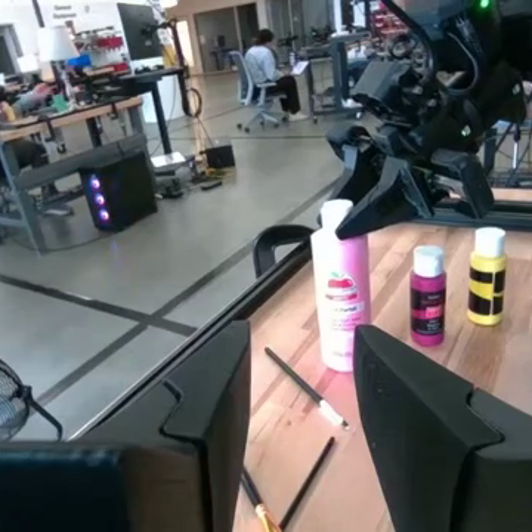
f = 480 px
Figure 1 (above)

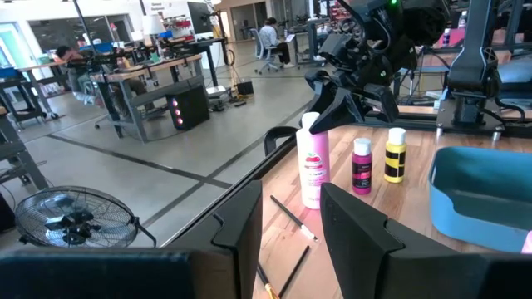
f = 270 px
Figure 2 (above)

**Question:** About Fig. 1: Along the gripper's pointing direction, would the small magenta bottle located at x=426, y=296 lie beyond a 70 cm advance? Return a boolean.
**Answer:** false

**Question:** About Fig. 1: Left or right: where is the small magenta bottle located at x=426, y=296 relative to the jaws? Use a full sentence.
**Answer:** The side of the gripper that the small magenta bottle located at x=426, y=296 is on is the right.

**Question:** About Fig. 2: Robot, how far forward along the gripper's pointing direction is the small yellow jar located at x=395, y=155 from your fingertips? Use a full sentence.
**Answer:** Ignoring sideways offset, the small yellow jar located at x=395, y=155 is ahead of the fingertips along the gripper's pointing direction by 34.5 cm.

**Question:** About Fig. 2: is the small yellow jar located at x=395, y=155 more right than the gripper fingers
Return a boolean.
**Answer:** true

